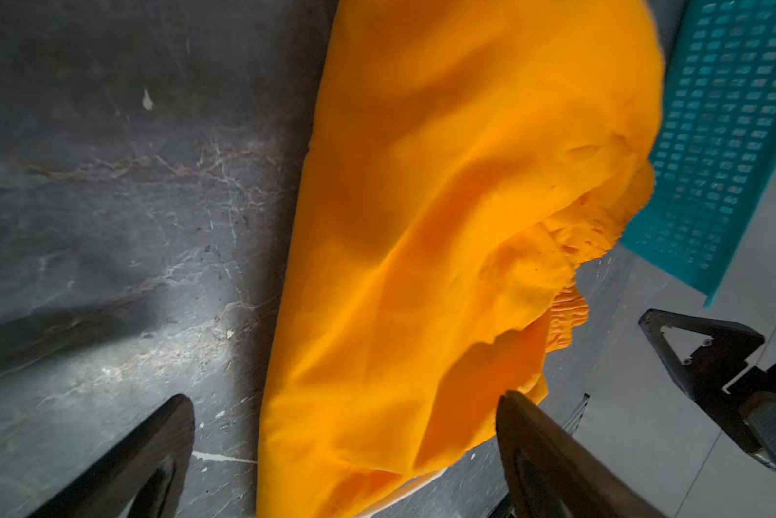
How do I reposition the tool tip sideways and up or down so it's aimed at the orange fabric seen at (479, 174)?
(1) left: 5.1 centimetres; up: 5.1 centimetres (2) right: 5.1 centimetres; down: 5.1 centimetres (3) left: 5.1 centimetres; down: 5.1 centimetres (4) right: 5.1 centimetres; up: 5.1 centimetres
(4) right: 5.1 centimetres; up: 5.1 centimetres
